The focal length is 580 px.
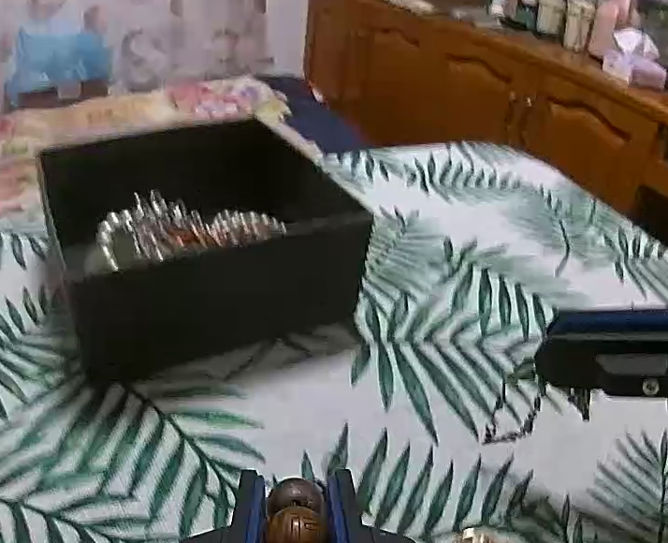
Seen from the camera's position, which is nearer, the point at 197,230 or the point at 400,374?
the point at 400,374

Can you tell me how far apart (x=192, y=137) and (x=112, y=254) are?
90mm

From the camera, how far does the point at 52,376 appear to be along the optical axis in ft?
0.715

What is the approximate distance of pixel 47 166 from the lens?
0.269 meters

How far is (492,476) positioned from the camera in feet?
0.675

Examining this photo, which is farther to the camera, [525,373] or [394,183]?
[394,183]

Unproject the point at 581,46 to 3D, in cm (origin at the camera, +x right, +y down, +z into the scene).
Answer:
(73.2, -68.2, 150.7)

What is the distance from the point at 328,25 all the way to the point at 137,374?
2.128 metres

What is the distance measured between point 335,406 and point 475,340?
0.086 meters

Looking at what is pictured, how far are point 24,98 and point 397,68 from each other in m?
1.225

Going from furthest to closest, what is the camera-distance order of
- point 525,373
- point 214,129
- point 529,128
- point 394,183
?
point 529,128 > point 394,183 > point 214,129 > point 525,373

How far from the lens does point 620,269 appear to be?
1.163 ft

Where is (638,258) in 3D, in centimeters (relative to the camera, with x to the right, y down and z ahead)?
(21.6, -1.4, 36.9)

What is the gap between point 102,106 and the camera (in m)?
1.304

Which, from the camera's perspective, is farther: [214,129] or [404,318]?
[214,129]

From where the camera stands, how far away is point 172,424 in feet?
0.682

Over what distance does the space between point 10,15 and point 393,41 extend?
51.27 inches

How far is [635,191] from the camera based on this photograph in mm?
1190

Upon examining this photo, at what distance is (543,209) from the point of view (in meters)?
0.407

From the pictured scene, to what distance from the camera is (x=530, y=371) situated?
10.17 inches

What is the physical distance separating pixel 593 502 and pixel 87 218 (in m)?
0.284

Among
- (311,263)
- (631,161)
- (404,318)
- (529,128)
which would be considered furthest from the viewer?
(529,128)

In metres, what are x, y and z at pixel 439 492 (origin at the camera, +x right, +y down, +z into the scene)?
(0.039, 0.080, 0.197)
